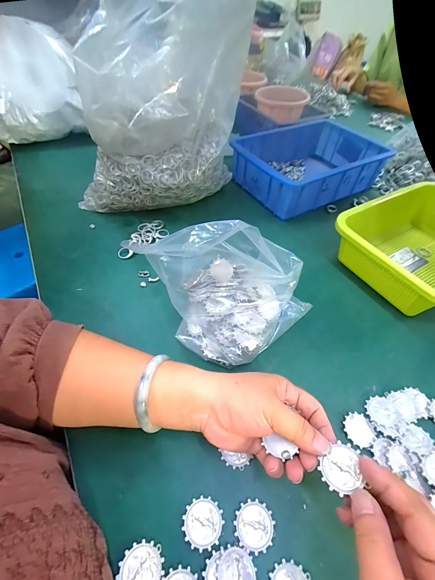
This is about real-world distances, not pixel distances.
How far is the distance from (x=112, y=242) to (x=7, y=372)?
27.5cm

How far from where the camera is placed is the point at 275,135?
59.8 centimetres

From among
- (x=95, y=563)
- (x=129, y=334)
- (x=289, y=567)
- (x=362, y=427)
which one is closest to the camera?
(x=95, y=563)

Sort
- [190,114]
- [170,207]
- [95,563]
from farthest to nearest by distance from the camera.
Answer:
[170,207], [190,114], [95,563]

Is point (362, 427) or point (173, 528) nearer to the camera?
point (173, 528)

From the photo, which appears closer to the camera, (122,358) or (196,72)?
(122,358)

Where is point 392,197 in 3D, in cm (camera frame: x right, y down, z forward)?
(29.2, -15.5, 44.2)

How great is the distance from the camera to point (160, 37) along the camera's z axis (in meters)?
0.35

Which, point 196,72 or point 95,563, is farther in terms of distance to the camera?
point 196,72

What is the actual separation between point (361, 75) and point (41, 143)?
122.6 centimetres

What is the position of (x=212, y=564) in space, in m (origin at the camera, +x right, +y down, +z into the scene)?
(-0.004, 0.215, 0.206)

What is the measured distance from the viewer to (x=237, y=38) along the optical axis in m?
0.37

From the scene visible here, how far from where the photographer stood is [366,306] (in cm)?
39.6

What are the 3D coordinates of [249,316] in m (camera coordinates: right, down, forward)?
(0.039, 0.032, 0.317)

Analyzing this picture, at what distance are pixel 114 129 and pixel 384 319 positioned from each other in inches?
18.50

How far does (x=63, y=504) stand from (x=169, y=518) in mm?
96

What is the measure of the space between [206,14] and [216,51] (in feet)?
0.17

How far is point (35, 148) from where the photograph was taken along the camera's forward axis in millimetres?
629

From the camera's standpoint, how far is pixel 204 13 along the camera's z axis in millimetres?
370

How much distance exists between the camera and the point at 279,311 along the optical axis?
337 millimetres

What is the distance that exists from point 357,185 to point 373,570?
60.4 centimetres

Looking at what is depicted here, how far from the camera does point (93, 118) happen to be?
1.142 ft

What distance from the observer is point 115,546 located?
8.40 inches
